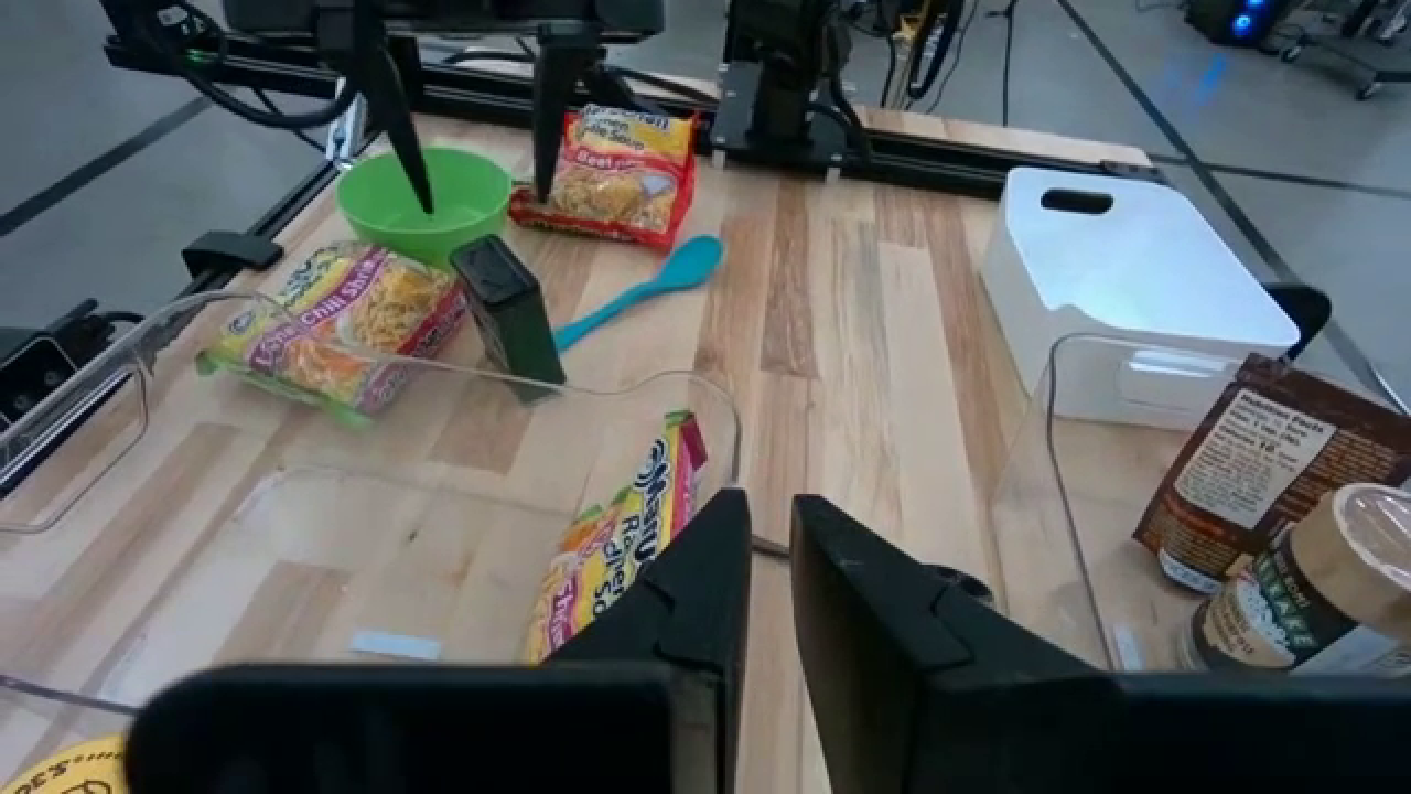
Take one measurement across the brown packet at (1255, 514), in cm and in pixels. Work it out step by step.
True size ≈ 12.0 cm
Opposite edges: (1199, 591), (1346, 392)
Size in pixels = √((1346 − 1199)² + (591 − 392)²) = 247 px
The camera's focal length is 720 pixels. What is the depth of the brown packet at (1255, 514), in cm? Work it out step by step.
Distance from the camera = focal length × true size / size in pixels = 720 × 12.0 / 247 = 35.0 cm
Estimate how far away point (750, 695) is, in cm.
32.2
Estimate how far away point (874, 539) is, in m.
0.09
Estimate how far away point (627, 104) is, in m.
0.66
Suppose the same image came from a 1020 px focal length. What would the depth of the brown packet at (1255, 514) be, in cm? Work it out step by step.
Distance from the camera = focal length × true size / size in pixels = 1020 × 12.0 / 247 = 49.6 cm
